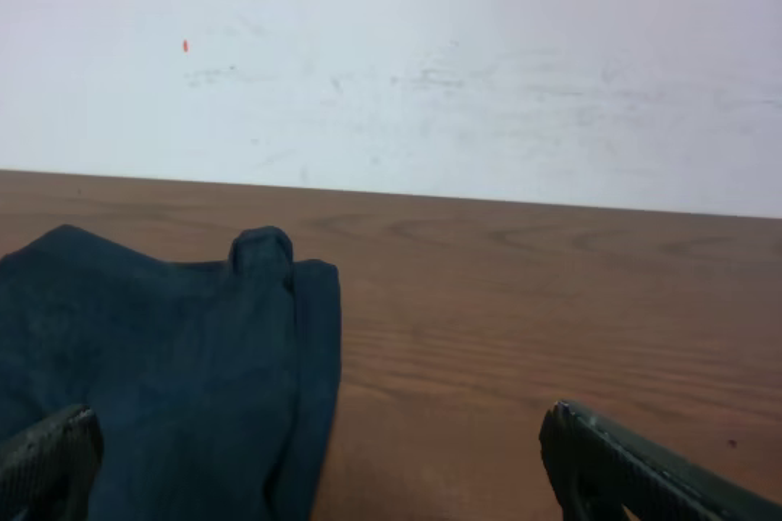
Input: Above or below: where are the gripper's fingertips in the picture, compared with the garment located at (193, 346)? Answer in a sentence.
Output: In the picture, the gripper's fingertips are below the garment located at (193, 346).
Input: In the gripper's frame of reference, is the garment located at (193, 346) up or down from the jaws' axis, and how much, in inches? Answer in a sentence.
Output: Move 4.5 in down.
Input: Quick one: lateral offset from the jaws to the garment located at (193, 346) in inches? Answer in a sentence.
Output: I'd say 3.3 in left.
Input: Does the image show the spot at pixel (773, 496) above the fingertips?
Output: No.
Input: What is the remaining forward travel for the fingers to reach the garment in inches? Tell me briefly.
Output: 7.2 in or so.
